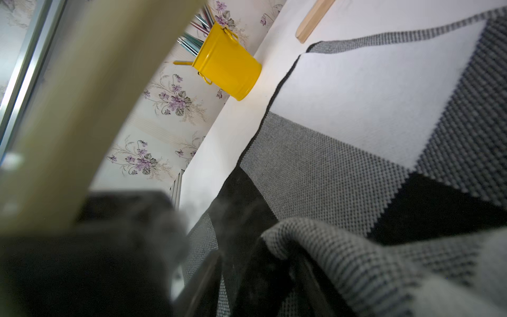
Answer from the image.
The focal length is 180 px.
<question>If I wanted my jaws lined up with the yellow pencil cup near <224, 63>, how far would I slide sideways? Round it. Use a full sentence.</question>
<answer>The TCP must translate sideways to align with the yellow pencil cup near <224, 63>, by 0.06 m left.</answer>
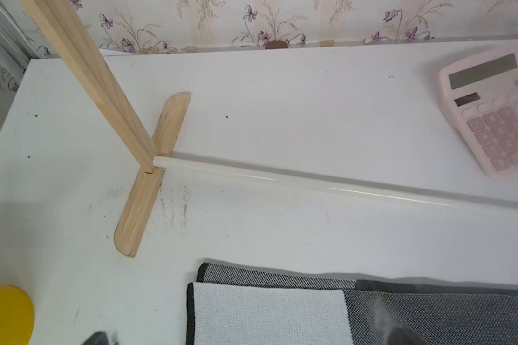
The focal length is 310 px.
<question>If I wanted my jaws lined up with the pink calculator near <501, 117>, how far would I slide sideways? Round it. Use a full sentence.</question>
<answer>The TCP must translate sideways to align with the pink calculator near <501, 117>, by 0.31 m right.</answer>
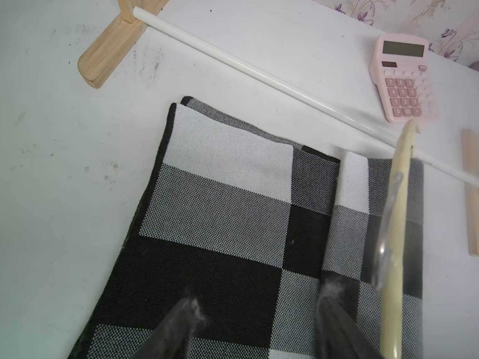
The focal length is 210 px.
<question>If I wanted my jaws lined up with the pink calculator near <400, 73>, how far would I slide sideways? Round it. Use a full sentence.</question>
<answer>The TCP must translate sideways to align with the pink calculator near <400, 73>, by 0.25 m right.</answer>
